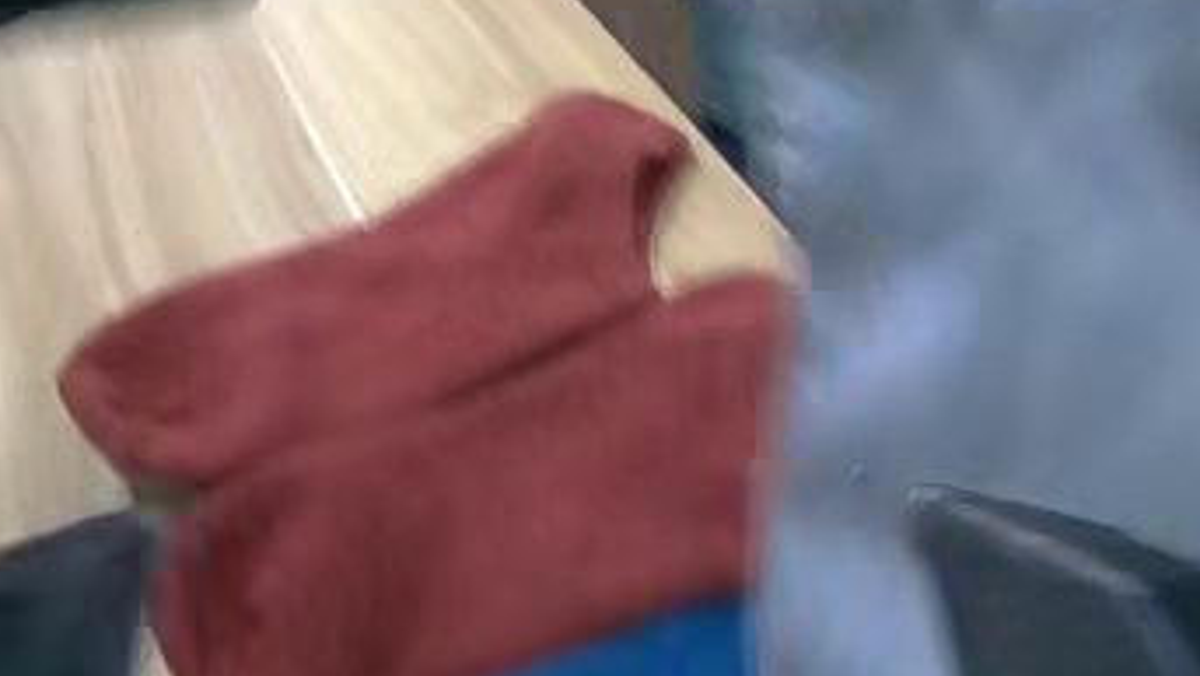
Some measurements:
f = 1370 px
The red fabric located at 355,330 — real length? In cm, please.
19.0 cm

